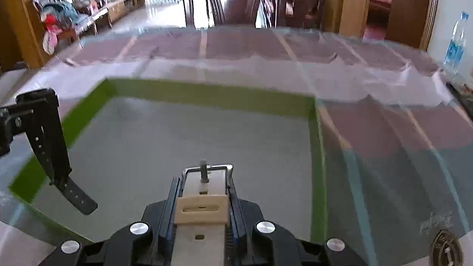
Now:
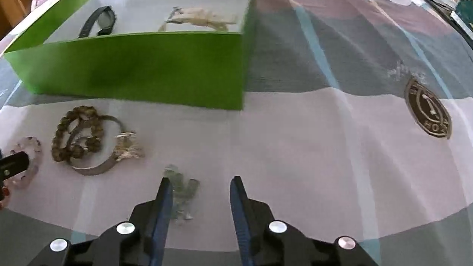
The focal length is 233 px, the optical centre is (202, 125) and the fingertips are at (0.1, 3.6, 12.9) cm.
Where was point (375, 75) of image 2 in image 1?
[409, 237]
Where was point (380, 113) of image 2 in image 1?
out of view
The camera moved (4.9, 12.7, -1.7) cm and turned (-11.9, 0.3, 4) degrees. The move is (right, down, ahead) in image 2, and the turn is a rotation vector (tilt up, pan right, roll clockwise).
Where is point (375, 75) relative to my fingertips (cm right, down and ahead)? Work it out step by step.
Same point in image 1: (409, 237)
Lens distortion: too large to triangulate
Depth by eye ≈ 19.5 cm
Right of the camera ≈ 18.6 cm
Down from the camera ≈ -5.3 cm
From the fingertips = (right, down, depth) − fingertips = (18.6, -5.3, 19.5) − (0.1, 3.6, 12.9) = (18.5, -8.9, 6.6) cm
Would closing now pinch that exact spot? no
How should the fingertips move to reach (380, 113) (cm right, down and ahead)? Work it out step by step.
Same point in image 1: out of view, so can't triangulate
Depth by eye ≈ 16.8 cm
Right of the camera ≈ 16.4 cm
Down from the camera ≈ -1.1 cm
From the fingertips = (right, down, depth) − fingertips = (16.4, -1.1, 16.8) − (0.1, 3.6, 12.9) = (16.3, -4.7, 3.9) cm
Would closing now pinch that exact spot? no
